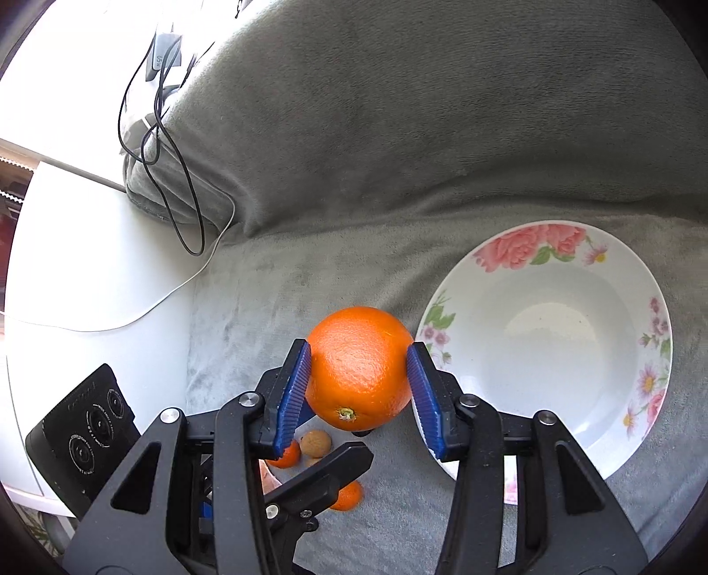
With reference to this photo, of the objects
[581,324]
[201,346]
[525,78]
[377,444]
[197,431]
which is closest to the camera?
[197,431]

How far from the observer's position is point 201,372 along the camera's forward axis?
0.379 m

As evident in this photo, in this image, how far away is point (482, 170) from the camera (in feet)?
0.556

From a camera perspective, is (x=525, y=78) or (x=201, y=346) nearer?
(x=525, y=78)

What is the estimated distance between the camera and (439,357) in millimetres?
167

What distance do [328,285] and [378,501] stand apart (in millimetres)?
210

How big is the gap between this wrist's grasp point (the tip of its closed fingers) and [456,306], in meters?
0.077

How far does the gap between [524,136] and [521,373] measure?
150 millimetres

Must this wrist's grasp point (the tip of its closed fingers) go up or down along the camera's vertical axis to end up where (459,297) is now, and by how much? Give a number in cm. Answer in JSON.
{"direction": "up", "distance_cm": 2.5}

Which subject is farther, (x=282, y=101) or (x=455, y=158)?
(x=455, y=158)

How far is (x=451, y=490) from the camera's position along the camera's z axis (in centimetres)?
15.2

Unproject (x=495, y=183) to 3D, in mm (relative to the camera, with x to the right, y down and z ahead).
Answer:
(105, -73, 178)

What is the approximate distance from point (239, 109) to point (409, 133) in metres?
0.113

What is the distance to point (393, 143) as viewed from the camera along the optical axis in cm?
16.7

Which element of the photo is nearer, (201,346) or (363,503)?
(363,503)

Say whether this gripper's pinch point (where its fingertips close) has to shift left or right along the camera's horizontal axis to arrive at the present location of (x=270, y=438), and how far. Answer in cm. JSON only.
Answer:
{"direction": "left", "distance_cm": 2.4}

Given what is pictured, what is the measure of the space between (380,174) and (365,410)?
0.583 feet

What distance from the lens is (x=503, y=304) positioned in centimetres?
16.0

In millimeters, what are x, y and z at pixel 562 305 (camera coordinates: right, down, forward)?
(134, 17, 139)

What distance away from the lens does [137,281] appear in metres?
0.350

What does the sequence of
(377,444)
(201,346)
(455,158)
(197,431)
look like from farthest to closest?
(201,346) > (377,444) > (455,158) > (197,431)

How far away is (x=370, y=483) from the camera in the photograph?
0.620ft

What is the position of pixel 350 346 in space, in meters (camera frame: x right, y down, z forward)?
(-0.002, 0.028, 0.112)

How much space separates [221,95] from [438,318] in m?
0.202

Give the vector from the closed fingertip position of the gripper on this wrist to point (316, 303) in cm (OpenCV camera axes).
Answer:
(-4.0, -1.3, 13.6)

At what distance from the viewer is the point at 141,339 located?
35.4 cm

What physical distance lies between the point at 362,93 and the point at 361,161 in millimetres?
73
